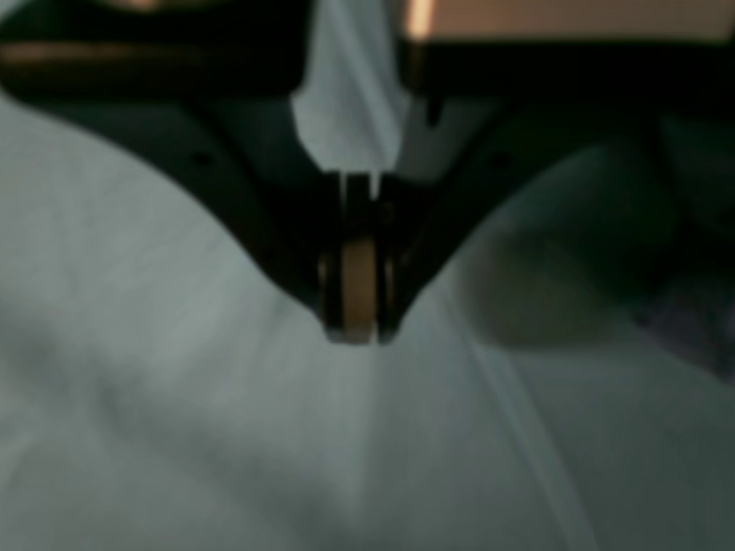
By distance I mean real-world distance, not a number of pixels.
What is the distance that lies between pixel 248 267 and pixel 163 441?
8.3 centimetres

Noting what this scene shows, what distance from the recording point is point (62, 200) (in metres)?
0.164

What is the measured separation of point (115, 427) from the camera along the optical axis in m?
0.170

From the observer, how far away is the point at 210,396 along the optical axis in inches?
6.54

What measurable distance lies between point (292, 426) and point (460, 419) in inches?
2.63

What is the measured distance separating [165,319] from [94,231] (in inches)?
1.82

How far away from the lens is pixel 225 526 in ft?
0.558

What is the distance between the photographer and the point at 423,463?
16.2 cm

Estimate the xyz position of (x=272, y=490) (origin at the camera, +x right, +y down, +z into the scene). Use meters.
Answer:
(-0.039, 0.089, 0.167)

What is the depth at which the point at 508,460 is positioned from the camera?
0.160 meters

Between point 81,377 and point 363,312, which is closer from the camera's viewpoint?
point 363,312

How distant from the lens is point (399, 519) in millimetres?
165

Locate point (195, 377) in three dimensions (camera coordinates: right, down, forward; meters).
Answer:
(-0.071, 0.042, 0.166)

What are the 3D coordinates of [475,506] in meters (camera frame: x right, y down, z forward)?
(0.042, 0.090, 0.162)

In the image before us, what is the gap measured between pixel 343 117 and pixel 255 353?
99 millimetres

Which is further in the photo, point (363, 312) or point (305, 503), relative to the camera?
point (305, 503)

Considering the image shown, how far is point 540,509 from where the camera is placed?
0.161m

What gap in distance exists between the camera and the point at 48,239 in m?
0.165

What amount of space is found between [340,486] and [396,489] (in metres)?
0.023

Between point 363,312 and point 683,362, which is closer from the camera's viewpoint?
point 363,312

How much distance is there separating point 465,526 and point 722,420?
10.1 centimetres
